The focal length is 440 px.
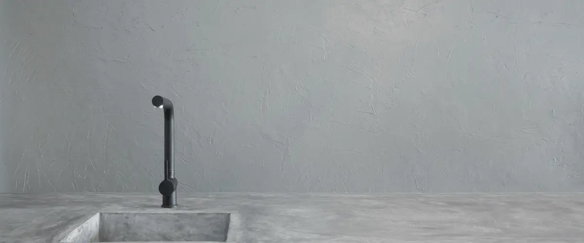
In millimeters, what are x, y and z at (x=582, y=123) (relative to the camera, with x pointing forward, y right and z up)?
(1479, 975, -6)

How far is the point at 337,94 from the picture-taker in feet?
4.78

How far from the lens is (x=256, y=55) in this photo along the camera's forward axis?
1445mm

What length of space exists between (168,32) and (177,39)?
36 millimetres

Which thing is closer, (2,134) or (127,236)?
(127,236)

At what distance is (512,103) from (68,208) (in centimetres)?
140

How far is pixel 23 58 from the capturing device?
4.66 ft

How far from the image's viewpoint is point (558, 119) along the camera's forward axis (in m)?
1.48

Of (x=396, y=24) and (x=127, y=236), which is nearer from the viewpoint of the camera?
(x=127, y=236)

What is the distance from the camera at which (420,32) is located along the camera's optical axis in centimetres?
146

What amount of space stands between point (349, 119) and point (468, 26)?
0.51 meters

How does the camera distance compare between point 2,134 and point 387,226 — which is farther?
point 2,134

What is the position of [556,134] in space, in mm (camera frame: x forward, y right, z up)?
(1480, 890, -43)

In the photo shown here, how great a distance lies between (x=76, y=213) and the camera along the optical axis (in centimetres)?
113

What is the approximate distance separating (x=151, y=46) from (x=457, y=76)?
1.01 m

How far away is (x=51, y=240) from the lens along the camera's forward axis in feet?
2.91

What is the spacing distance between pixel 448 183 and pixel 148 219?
961 mm

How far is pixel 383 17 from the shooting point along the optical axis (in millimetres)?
1455

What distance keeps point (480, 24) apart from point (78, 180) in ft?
4.66

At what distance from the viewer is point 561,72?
148cm

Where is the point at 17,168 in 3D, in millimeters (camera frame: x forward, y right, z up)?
(1433, -893, -153)
